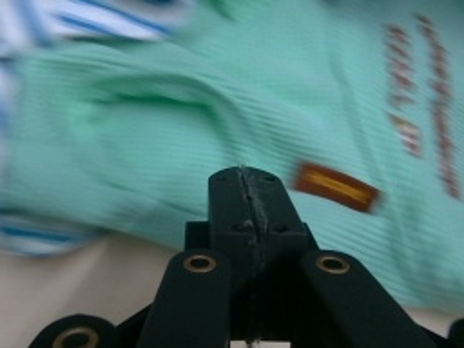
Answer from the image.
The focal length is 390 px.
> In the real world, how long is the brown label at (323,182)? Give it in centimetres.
3 centimetres.
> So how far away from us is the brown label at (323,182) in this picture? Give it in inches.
5 inches.
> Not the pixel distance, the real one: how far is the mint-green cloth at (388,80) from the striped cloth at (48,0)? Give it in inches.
6 inches.
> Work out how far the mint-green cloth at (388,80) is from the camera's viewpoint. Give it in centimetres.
17 centimetres.
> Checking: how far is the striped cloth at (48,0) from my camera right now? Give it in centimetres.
15 centimetres.
